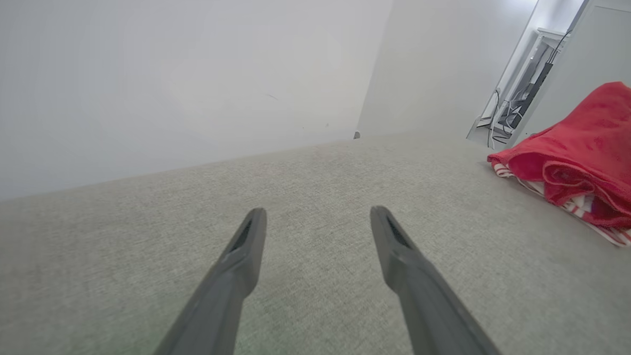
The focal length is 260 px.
Prompt: what depth is the garment located at 592,151 at
Report lengths in mm. Tell me briefly.
Response: Approximately 310mm.

Prompt: What is the depth value of the white wall located at 165,70 in mm? Tell me briefly.
Response: Close to 315mm.

Prompt: What distance separates point 239,276 from the camera in mm? Tell me briefly.
Response: About 77mm from the camera.

Prompt: closer one? point 346,80 / point 191,216
Tell me briefly.
Response: Point 191,216.

Prompt: Distance, the white wall located at 165,70 to the garment located at 592,151 in mm? Tell me briefly.
Response: Close to 543mm.

Prompt: what depth is point 127,17 at
Report lengths in mm. Tell me briefly.
Response: Somewhere near 268mm.

